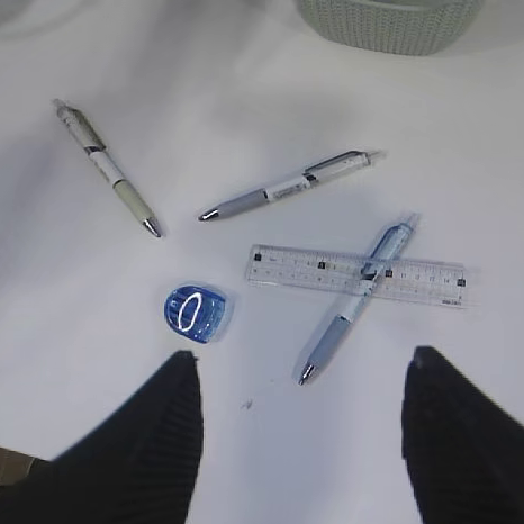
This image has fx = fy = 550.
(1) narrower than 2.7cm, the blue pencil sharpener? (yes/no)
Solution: no
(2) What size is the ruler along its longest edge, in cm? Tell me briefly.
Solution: I make the ruler about 16.2cm.
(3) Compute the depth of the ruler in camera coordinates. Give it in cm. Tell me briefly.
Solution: Roughly 39.4cm from the viewpoint.
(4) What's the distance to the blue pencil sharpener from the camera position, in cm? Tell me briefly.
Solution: Depth: 39.3cm.
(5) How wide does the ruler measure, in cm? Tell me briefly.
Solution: The ruler: about 2.9cm.
